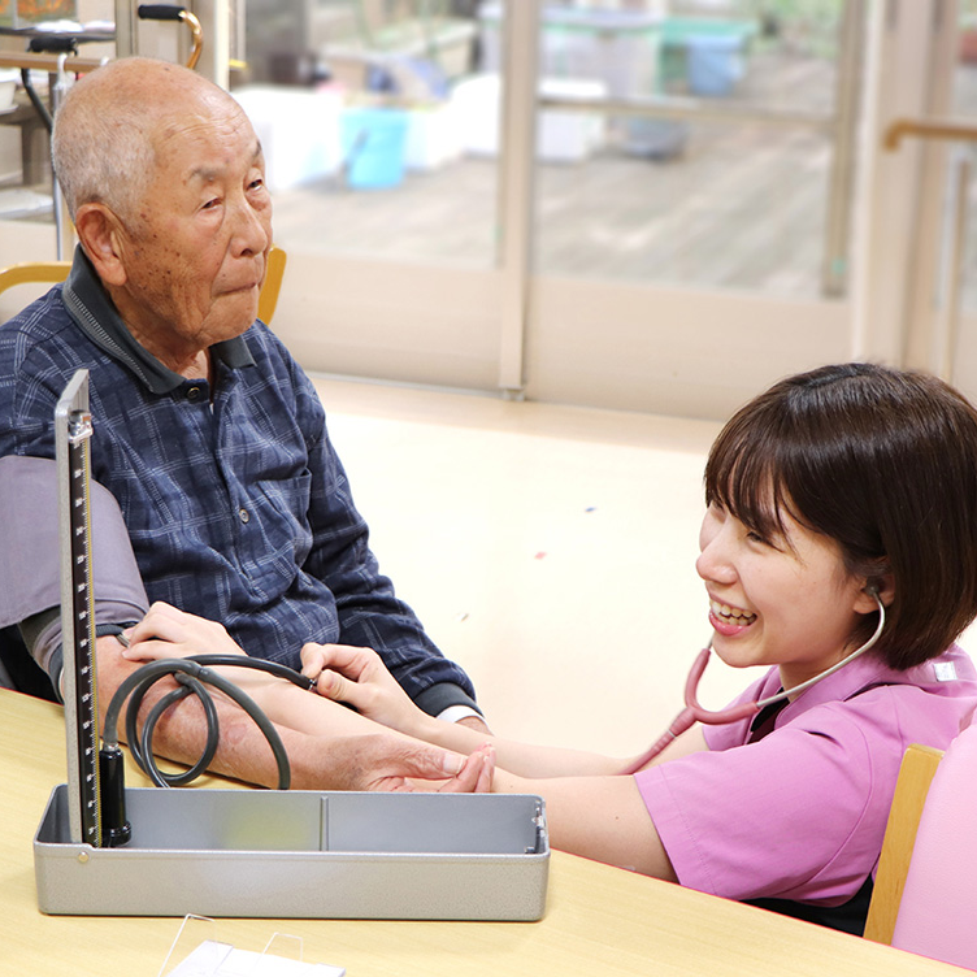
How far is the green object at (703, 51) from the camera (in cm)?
483.2
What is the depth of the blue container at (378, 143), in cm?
523.0
